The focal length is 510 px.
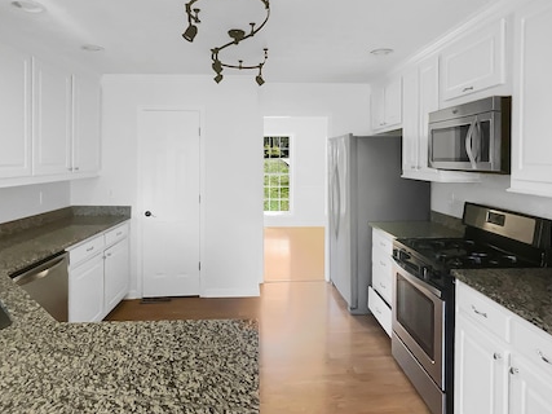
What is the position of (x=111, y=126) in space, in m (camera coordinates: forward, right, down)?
(5.41, -1.73, -0.85)

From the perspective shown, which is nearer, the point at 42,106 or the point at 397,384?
the point at 397,384

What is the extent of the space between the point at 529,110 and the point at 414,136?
172cm

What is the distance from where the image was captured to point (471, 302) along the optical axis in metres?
2.38

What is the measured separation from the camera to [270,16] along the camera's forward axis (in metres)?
3.19

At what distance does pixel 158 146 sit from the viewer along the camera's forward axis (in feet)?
17.9

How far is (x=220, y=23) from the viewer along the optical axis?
334cm

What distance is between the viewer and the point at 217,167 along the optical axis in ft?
18.0

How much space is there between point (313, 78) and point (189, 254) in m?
2.30

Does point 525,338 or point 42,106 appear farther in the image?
point 42,106

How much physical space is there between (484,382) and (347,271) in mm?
2744

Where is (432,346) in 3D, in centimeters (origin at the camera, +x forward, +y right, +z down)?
(283, 89, 79)

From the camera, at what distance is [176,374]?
4.02 ft

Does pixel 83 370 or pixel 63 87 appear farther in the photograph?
pixel 63 87

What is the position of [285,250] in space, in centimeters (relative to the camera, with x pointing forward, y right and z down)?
(851, 16, 74)

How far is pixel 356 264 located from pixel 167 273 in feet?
6.80

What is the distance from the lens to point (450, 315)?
2631 mm

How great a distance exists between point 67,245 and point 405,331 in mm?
2422

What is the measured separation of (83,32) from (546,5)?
9.55 feet

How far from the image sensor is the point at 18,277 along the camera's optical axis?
2837 mm

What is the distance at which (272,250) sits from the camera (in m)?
8.52

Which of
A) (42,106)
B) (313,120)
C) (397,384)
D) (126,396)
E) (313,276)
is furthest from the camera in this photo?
(313,120)

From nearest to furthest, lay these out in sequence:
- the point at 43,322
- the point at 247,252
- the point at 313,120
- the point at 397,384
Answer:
the point at 43,322, the point at 397,384, the point at 247,252, the point at 313,120
